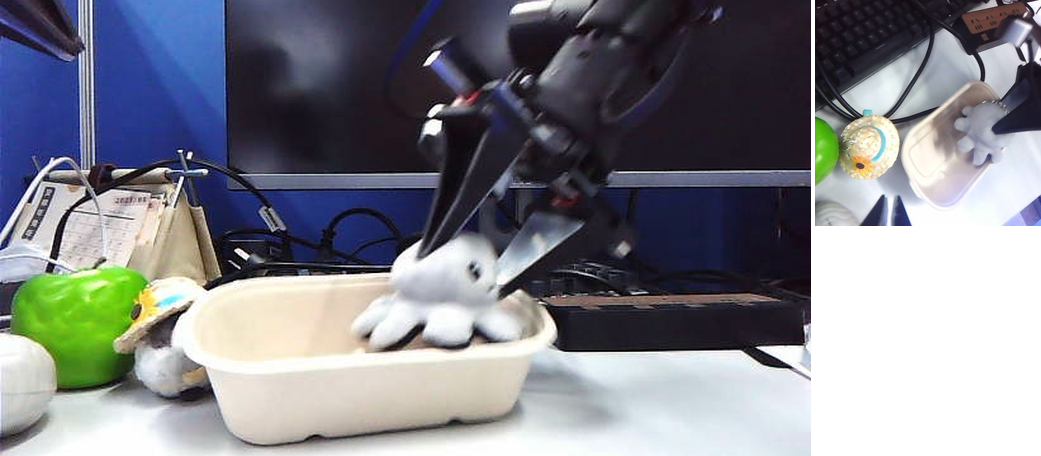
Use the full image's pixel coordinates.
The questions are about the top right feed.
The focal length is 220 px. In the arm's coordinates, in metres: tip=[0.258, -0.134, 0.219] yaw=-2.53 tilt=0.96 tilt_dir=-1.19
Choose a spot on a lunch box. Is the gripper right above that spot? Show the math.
Lunch box: at (931, 154)
Spot straight below the gripper: (853, 203)
Error right in the picture ≈ 0.102 m
Error up in the picture ≈ 0.067 m
Picture right, in the arm's axes = (cos(yaw), sin(yaw)) = (cos(-2.53), sin(-2.53)) = (-0.819, -0.574)
Picture up, in the arm's axes = (-sin(yaw), cos(yaw)) = (0.574, -0.819)
Move = error right × picture right + error up × picture up = 0.102 × (-0.819, -0.574) + 0.067 × (0.574, -0.819) = (-0.045, -0.113) m
Goal = tip + move = (0.258, -0.134) + (-0.045, -0.113) = (0.213, -0.247) m
Length of the move = √((-0.045)² + (-0.113)²) = 0.122 m
Lined up (within 0.02 m)? 0.122 ≥ 0.02, so no
